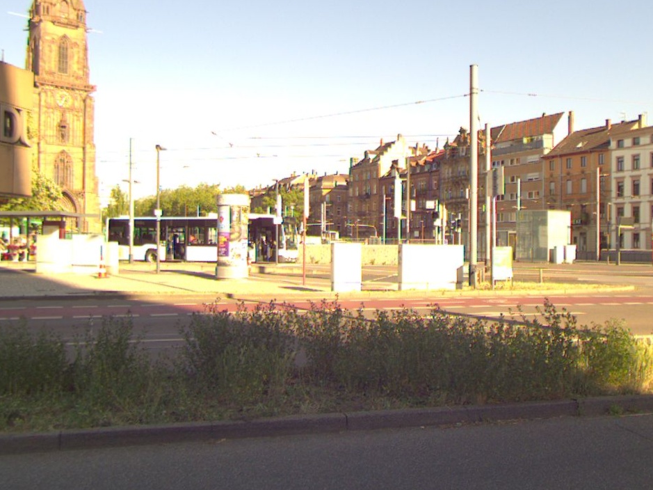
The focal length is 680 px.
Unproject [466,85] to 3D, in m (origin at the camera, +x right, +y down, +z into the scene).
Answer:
(4.76, -5.17, 22.86)

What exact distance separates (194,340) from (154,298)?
9.49 metres

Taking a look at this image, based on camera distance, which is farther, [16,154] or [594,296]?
[16,154]

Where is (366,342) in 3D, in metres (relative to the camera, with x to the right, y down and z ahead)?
(0.41, 0.92, 6.80)

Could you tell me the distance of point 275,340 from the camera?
6.92m

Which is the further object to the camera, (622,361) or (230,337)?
(230,337)

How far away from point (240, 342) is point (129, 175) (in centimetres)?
3510

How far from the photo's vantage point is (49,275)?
23.8m

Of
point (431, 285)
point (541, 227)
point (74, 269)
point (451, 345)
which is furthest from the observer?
point (541, 227)

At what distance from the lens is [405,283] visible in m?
19.9

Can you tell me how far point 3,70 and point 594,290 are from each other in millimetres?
21853

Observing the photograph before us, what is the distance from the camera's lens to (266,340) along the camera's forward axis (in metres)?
6.88

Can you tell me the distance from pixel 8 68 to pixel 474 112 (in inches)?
687

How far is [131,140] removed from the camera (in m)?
40.0

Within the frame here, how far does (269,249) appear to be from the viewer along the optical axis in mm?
41391

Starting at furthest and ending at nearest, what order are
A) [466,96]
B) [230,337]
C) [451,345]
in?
1. [466,96]
2. [230,337]
3. [451,345]

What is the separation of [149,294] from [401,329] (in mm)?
11764

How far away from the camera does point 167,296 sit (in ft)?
55.0

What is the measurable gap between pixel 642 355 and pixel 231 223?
1808 cm

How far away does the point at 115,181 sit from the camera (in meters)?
79.1

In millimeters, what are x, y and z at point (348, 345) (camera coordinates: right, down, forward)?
(249, 1037, 7406)

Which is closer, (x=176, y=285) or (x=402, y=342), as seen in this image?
(x=402, y=342)

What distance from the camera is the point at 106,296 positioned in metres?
17.0
